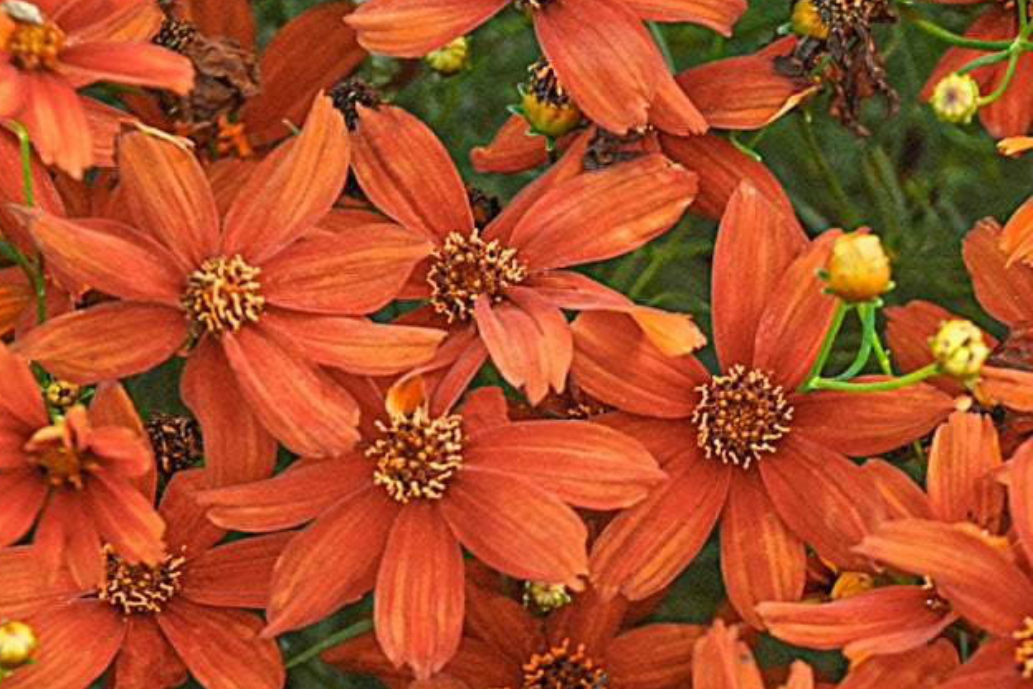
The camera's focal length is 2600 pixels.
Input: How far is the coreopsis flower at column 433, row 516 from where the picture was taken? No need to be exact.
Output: About 277 mm.
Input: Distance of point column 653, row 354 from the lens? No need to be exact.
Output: About 284 mm.
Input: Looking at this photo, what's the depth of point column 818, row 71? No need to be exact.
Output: About 300 mm.
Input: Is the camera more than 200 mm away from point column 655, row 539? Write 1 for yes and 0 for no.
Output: 1
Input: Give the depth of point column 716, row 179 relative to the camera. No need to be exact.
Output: About 299 mm.
